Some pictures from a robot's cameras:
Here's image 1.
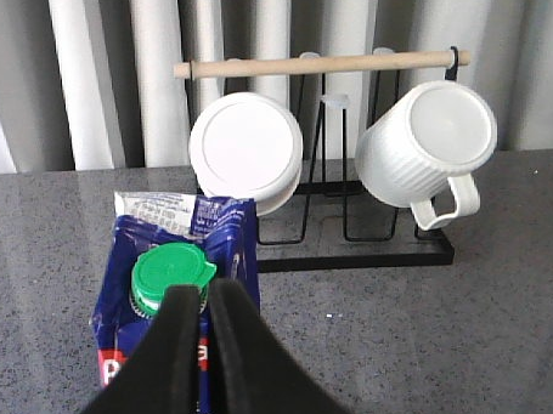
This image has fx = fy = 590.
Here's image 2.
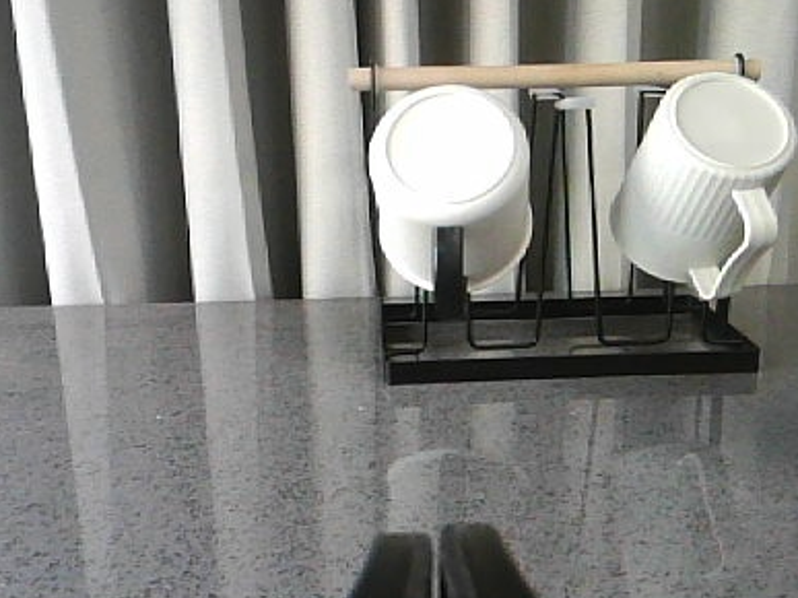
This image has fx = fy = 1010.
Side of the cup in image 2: right.
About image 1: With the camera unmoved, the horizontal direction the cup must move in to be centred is left.
